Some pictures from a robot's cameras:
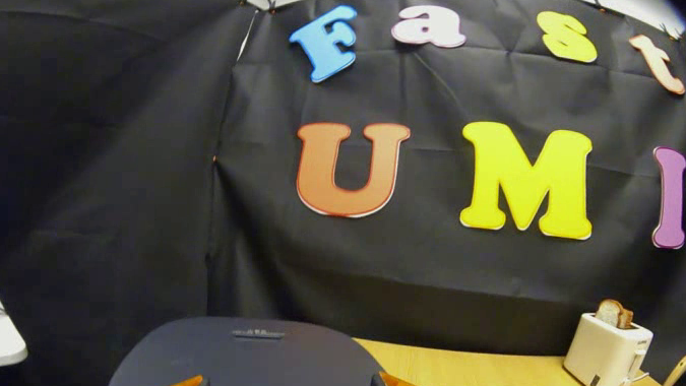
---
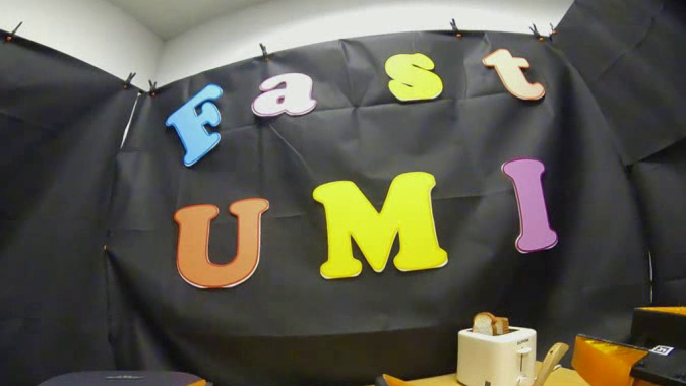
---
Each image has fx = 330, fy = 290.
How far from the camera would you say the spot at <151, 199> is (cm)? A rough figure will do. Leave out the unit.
92
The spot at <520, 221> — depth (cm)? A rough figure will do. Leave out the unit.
72
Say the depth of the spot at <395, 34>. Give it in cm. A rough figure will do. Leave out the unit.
101
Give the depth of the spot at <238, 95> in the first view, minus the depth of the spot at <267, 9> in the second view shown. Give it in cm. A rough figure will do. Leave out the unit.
-58
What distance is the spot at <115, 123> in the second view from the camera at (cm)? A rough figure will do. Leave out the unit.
100
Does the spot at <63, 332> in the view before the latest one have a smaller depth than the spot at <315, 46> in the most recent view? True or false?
true
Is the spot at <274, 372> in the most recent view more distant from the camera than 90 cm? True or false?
false
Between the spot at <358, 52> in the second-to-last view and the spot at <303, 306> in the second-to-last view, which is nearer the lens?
spot at <303, 306> in the second-to-last view
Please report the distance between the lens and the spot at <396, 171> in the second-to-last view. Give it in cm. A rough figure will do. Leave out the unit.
78
